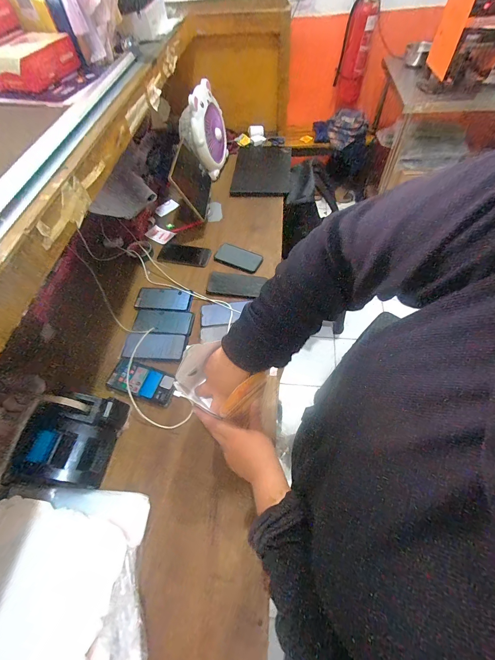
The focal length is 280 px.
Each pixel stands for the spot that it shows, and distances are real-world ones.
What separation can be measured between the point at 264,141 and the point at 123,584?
54.90 inches

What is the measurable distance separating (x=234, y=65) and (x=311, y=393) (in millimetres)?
1493

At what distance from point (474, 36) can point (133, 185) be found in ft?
4.418

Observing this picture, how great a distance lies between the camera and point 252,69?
120.8cm

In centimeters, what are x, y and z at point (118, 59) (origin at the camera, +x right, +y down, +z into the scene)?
(-31.5, -66.1, 68.9)

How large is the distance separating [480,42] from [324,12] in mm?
901

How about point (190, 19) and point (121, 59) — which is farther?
point (190, 19)

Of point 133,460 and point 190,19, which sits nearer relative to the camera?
point 133,460

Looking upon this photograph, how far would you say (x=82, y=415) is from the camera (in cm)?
58.3

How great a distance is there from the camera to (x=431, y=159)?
1405 mm

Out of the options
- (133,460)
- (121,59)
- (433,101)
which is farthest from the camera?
(433,101)

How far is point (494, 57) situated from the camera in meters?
1.091

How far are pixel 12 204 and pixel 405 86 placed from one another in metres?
1.686

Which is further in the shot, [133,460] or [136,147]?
[136,147]

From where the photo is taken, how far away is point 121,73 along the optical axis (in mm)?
698

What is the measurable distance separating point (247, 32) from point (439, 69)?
111.0 centimetres

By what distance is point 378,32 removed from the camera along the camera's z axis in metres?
1.428

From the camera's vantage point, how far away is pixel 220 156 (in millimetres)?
1059

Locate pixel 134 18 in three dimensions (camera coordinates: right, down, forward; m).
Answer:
(-0.307, -0.848, 0.768)

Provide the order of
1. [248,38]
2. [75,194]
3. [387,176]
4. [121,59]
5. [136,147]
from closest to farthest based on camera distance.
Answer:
[75,194] → [121,59] → [136,147] → [248,38] → [387,176]

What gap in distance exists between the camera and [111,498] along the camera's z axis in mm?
534

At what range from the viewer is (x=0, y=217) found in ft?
1.281

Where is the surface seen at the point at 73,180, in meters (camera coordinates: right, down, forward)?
(-0.287, -0.246, 0.465)
